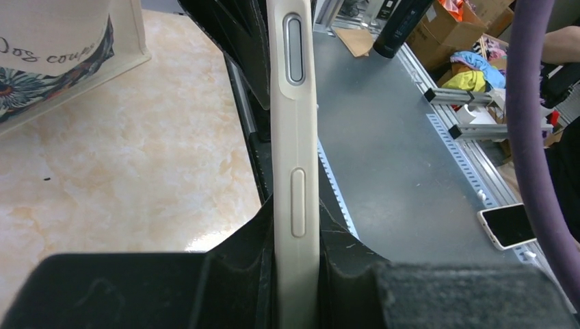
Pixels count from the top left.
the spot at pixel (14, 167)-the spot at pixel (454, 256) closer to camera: the spot at pixel (14, 167)
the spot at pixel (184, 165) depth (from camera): 43.1 centimetres
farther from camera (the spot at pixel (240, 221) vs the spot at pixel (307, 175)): the spot at pixel (240, 221)
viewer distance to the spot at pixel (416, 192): 56.6 centimetres
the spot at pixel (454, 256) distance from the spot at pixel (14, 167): 65.2 centimetres
